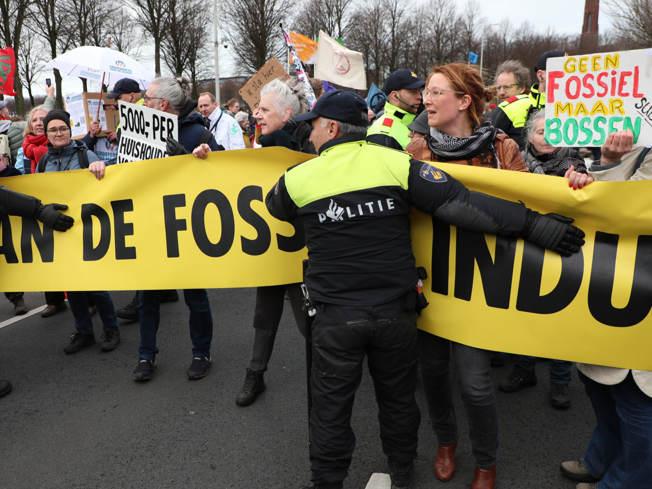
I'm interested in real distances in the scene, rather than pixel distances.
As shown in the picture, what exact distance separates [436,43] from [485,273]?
45558mm

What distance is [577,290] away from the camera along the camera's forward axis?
8.26ft

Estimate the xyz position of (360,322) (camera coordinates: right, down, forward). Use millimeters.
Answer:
(155, 354, 2413)

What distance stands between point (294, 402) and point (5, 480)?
5.79 ft

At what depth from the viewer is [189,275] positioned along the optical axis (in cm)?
358

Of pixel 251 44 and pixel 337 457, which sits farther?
pixel 251 44

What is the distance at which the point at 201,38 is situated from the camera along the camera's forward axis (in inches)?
1291

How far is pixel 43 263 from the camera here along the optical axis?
12.4ft

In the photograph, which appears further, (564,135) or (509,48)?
(509,48)

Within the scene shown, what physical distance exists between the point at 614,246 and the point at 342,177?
1.29 m

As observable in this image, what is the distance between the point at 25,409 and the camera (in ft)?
12.0

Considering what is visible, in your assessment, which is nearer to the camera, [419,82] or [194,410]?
[194,410]

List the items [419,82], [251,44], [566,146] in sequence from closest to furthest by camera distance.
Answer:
[566,146] → [419,82] → [251,44]

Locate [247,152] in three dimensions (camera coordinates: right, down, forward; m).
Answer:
(-0.51, -0.60, 3.43)

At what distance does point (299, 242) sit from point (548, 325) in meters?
1.54

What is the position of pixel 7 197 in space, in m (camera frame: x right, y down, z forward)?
(-2.18, -0.32, 3.53)

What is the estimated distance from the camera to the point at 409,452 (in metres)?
2.65

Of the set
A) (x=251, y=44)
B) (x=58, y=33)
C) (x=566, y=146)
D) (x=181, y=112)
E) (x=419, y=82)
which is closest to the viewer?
(x=566, y=146)

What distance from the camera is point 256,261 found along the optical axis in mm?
3454

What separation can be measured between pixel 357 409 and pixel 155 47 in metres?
32.9

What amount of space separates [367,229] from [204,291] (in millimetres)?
1998

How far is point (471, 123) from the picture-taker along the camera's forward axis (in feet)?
9.28

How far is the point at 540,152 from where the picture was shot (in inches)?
144
